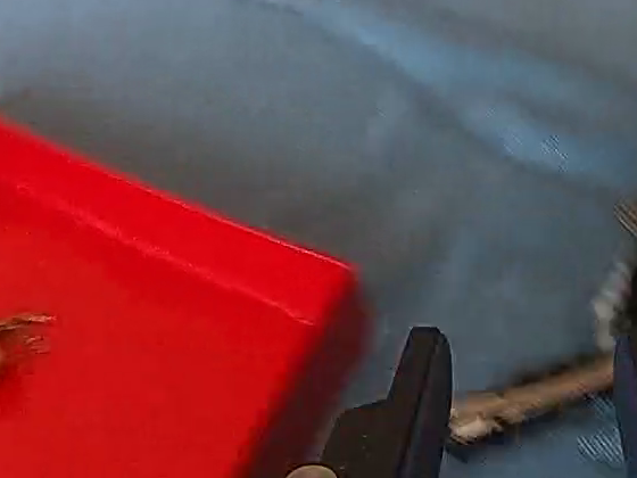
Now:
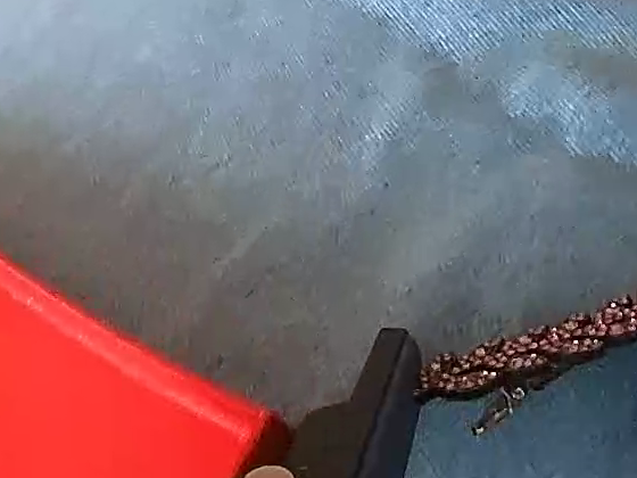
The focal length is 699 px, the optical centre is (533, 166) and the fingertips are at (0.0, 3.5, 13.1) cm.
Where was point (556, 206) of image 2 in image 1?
[500, 196]
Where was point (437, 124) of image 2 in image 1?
[418, 130]
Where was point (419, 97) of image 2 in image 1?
[405, 111]
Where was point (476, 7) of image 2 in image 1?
[446, 54]
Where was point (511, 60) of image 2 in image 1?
[470, 94]
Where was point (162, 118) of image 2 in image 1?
[202, 104]
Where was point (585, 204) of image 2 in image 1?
[521, 195]
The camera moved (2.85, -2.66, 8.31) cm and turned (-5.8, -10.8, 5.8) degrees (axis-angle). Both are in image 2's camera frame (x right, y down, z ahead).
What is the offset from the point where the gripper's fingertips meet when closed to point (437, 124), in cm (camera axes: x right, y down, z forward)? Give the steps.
Match in image 1: (418, 130)
Lens distortion: small
Without the rotation = (418, 130) rotated by (5.8, 10.8, -5.8) degrees = (544, 64)
Shift in x = 544 - 437 = 107 px
Pixels from centre = 544 - 533 = 11 px
Depth = (focal length · move right - pixels from centre · move ahead) / shift = (699 · 2.85 - 11 · 8.31) / 107 = (1992.15 - 91.41) / 107 = 1900.74 / 107 = 17.8 cm
Right of the camera = (x - centre x) · depth / focal length = (437 - 533) · 17.8 / 699 = -2.4 cm
Down from the camera = (y - centre y) · depth / focal length = (124 - 166) · 17.8 / 699 = -1.1 cm
Offset = (right, down, depth) - fingertips = (-2.4, -1.1, 17.8) - (0.0, 3.5, 13.1) = (-2.4, -4.6, 4.7) cm
Between the fingers? no
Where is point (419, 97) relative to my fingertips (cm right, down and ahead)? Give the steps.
Match in image 1: (405, 111)
Lens distortion: small
Without the rotation = (405, 111) rotated by (5.8, 10.8, -5.8) degrees = (529, 47)
Shift in x = 529 - 419 = 110 px
Pixels from centre = 529 - 533 = -4 px
Depth = (focal length · move right - pixels from centre · move ahead) / shift = (699 · 2.85 - (-4) · 8.31) / 110 = (1992.15 - (-33.24)) / 110 = 2025.39 / 110 = 18.4 cm
Right of the camera = (x - centre x) · depth / focal length = (419 - 533) · 18.4 / 699 = -3.0 cm
Down from the camera = (y - centre y) · depth / focal length = (97 - 166) · 18.4 / 699 = -1.8 cm
Offset = (right, down, depth) - fingertips = (-3.0, -1.8, 18.4) - (0.0, 3.5, 13.1) = (-3.0, -5.3, 5.3) cm
Between the fingers? no
